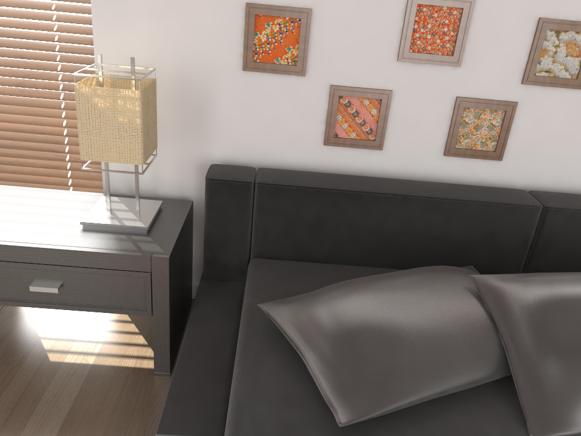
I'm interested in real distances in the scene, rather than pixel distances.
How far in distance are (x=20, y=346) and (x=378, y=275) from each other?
46.0 inches

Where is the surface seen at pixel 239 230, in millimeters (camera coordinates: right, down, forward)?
(-164, 41, 1682)

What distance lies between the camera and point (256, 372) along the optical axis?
3.99 ft

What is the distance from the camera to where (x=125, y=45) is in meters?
1.62

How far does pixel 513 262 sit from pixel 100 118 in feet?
4.49

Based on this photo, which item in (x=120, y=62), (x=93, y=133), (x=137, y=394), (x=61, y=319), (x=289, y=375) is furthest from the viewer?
(x=61, y=319)

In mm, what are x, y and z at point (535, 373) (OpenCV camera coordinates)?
(554, 351, 1182)

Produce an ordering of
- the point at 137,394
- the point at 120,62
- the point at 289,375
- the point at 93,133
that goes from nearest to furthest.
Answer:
the point at 289,375, the point at 93,133, the point at 137,394, the point at 120,62

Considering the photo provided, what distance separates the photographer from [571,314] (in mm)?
1211

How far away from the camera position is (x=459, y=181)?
5.95ft

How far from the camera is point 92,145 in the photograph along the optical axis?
144 cm

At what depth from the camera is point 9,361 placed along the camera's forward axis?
1.60m

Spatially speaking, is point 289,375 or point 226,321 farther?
point 226,321

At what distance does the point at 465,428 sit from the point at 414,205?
0.72 metres

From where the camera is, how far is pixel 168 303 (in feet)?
4.90

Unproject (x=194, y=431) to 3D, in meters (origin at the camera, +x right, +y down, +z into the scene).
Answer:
(-0.22, 0.49, 1.20)

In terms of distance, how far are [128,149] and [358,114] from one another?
2.42 ft

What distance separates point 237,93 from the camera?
1681 millimetres

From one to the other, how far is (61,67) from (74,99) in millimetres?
120

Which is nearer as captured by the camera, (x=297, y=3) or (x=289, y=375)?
(x=289, y=375)

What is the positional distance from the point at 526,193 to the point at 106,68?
1427mm

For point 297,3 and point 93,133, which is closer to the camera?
point 93,133

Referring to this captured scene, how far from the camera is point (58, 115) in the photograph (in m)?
1.99
